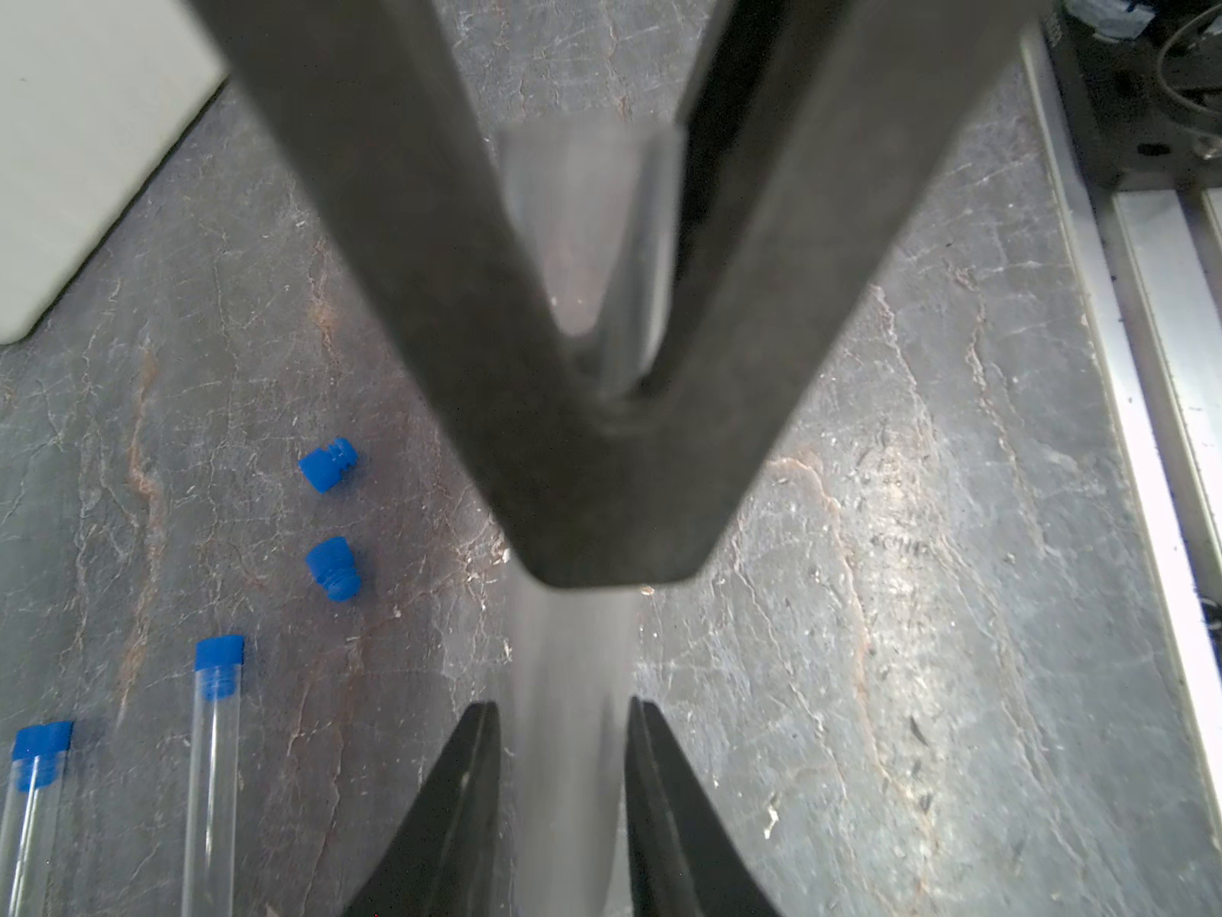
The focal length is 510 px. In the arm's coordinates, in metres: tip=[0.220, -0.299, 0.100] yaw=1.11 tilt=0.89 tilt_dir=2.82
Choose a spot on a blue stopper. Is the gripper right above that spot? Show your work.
Blue stopper: at (332, 562)
Where the gripper would land: (558, 734)
Gap right in the image ≈ -0.105 m
Gap up in the image ≈ 0.049 m
Image right, in the arm's axes = (cos(yaw), sin(yaw)) = (cos(1.11), sin(1.11)) = (0.445, 0.896)
Image up, in the arm's axes = (-sin(yaw), cos(yaw)) = (-0.896, 0.445)
Move = gap right * image right + gap up * image up = -0.105 * (0.445, 0.896) + 0.049 * (-0.896, 0.445) = (-0.091, -0.072) m
Target = tip + move = (0.220, -0.299) + (-0.091, -0.072) = (0.129, -0.371) m
Distance to move = sqrt((-0.091)^2 + (-0.072)^2) = 0.116 m
Lined up (within 0.02 m)? 0.116 >= 0.02, so no
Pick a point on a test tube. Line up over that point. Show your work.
Test tube: at (221, 654)
Where the gripper would land: (558, 734)
Gap right in the image ≈ -0.147 m
Gap up in the image ≈ 0.017 m
Image right, in the arm's axes = (cos(yaw), sin(yaw)) = (cos(1.11), sin(1.11)) = (0.445, 0.896)
Image up, in the arm's axes = (-sin(yaw), cos(yaw)) = (-0.896, 0.445)
Move = gap right * image right + gap up * image up = -0.147 * (0.445, 0.896) + 0.017 * (-0.896, 0.445) = (-0.081, -0.124) m
Target = tip + move = (0.220, -0.299) + (-0.081, -0.124) = (0.139, -0.423) m
Distance to move = sqrt((-0.081)^2 + (-0.124)^2) = 0.148 m
Already lined up (within 0.02 m)? 0.148 >= 0.02, so no
